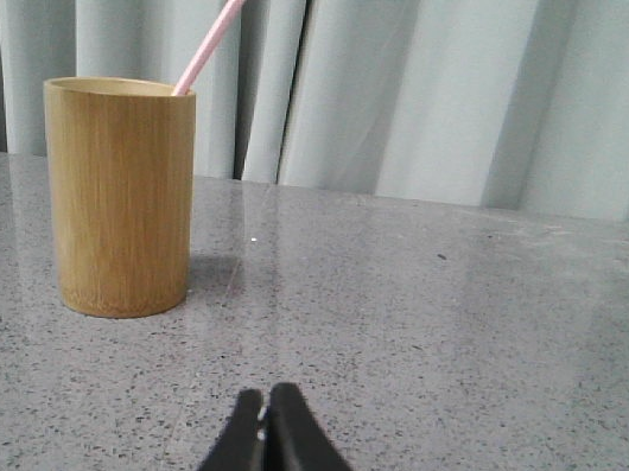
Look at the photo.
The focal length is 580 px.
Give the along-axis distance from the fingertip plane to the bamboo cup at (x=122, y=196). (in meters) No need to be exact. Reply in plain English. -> The gripper's remaining advance to be level with the bamboo cup at (x=122, y=196) is 0.21 m.
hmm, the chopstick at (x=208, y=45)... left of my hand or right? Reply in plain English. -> The chopstick at (x=208, y=45) is positioned to the gripper's left.
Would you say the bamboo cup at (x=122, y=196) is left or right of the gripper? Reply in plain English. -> To line up with the bamboo cup at (x=122, y=196), the gripper must shift left.
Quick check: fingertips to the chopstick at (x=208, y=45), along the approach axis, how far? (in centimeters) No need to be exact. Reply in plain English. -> In the pointing direction, the distance still to close between the jaws and the chopstick at (x=208, y=45) is 27 cm.
